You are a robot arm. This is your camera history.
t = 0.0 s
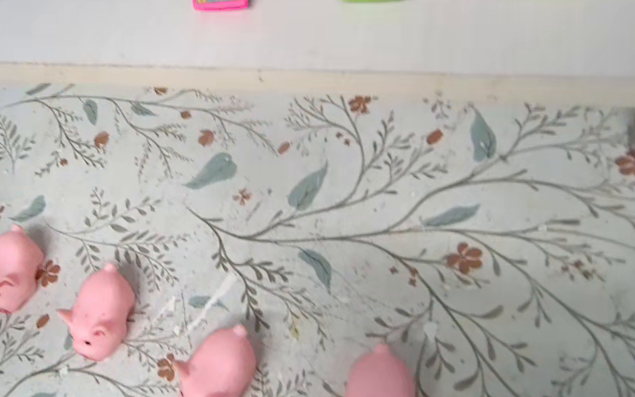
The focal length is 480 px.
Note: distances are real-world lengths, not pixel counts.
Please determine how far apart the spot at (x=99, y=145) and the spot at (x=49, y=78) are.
around 5.6cm
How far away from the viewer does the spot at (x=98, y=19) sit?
around 27.2cm
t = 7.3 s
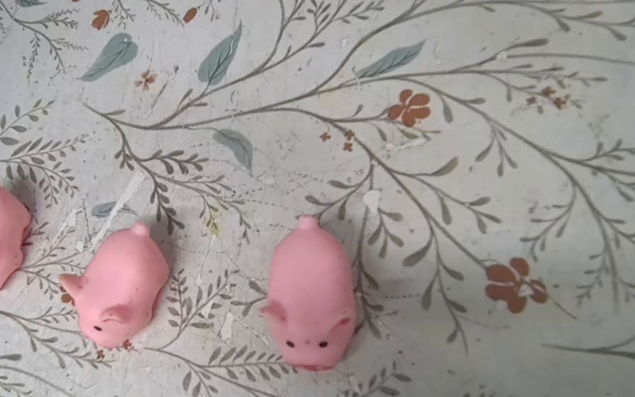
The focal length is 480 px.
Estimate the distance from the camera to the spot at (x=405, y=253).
around 18.9cm
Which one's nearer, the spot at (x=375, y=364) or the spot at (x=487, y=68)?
the spot at (x=375, y=364)
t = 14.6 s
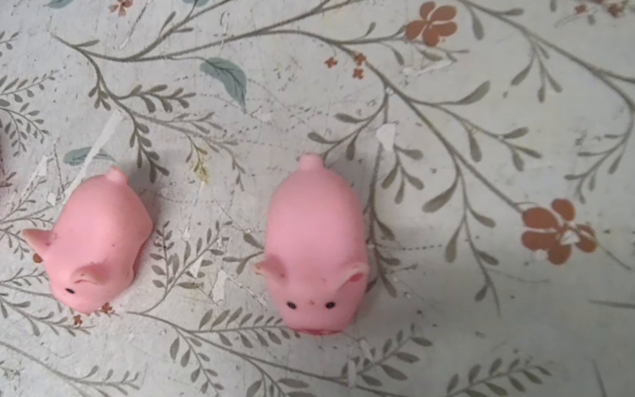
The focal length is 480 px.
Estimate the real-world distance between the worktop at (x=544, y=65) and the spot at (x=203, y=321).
around 13.5cm
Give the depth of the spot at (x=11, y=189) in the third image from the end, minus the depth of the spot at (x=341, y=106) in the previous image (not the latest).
9.7cm
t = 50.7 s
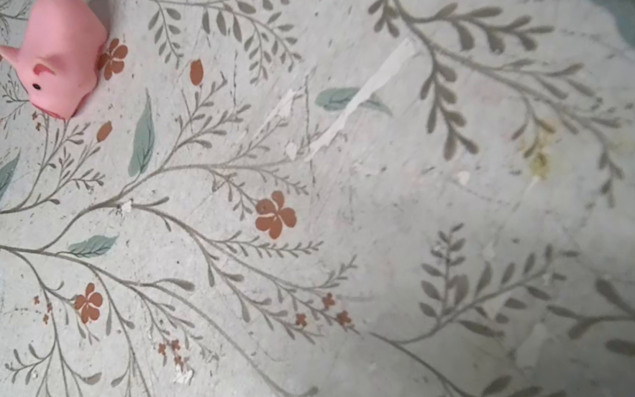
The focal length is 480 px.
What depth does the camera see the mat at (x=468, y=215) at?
around 13.1cm
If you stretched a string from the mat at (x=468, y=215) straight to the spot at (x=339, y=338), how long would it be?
around 4.6cm
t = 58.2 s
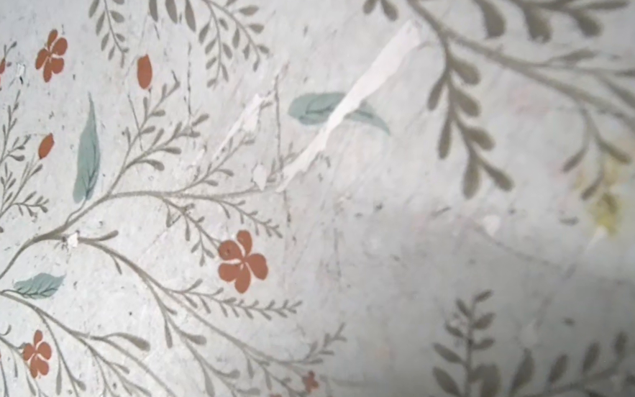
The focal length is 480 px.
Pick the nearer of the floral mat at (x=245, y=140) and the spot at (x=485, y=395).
the spot at (x=485, y=395)
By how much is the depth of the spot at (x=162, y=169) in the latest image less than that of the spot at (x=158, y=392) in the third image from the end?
2.7cm
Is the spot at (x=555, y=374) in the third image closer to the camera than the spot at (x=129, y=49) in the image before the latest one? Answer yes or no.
yes
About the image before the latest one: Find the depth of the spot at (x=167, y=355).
around 15.8cm
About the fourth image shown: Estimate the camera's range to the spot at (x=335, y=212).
around 14.5cm
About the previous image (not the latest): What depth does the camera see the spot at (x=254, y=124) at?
around 16.4cm
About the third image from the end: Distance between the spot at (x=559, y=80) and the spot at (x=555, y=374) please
around 8.4cm
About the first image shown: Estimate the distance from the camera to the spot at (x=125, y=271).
around 27.5cm
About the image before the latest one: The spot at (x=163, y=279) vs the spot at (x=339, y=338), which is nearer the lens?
the spot at (x=339, y=338)
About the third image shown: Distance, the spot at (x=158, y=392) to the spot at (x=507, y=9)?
around 16.8cm
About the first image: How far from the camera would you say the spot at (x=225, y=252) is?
around 27.3cm
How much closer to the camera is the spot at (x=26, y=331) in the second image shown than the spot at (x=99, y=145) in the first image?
11.8cm
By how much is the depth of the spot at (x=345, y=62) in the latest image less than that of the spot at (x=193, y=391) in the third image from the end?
4.5cm
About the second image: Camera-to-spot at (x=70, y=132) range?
around 23.3cm
